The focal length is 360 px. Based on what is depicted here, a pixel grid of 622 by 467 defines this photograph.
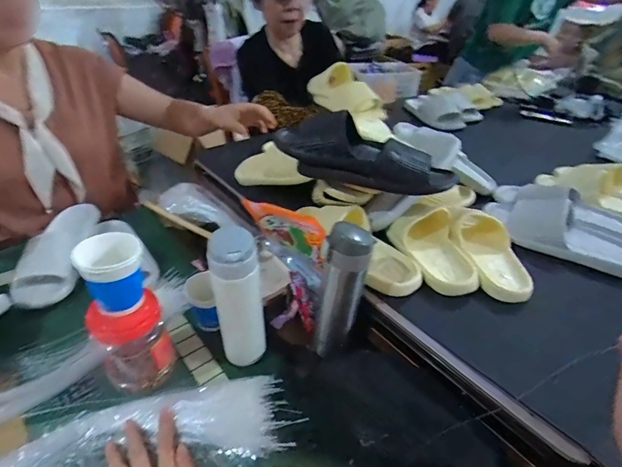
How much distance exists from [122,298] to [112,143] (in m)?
0.637

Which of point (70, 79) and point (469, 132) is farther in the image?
point (469, 132)

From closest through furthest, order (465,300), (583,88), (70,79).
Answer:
(465,300) → (70,79) → (583,88)

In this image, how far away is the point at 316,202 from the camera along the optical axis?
0.750 metres

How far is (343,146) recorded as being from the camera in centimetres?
57.8

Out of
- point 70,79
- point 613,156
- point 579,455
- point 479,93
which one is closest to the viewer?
point 579,455

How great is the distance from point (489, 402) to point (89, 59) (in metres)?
1.055

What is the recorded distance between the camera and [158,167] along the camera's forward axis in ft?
8.533

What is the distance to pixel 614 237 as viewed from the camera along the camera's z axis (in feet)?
2.137

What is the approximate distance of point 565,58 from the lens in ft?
5.396

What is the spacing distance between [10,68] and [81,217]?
0.332 metres

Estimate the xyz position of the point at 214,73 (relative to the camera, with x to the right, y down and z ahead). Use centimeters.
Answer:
(-40.2, -66.4, 147.4)

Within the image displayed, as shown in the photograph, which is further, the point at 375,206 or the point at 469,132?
the point at 469,132

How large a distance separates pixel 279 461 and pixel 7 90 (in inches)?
34.56

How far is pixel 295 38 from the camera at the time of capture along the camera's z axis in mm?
1202

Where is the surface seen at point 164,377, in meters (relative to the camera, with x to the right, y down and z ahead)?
(-0.218, 0.214, 0.529)

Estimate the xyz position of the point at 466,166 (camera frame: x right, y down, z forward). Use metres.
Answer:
(0.364, -0.158, 0.834)

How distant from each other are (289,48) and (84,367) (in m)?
1.095

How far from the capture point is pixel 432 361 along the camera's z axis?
48.7 cm

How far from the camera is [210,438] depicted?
45.4 cm

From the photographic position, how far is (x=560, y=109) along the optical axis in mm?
1263

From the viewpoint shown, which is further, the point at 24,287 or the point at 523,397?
the point at 24,287

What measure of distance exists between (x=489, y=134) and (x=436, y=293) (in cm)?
85.4
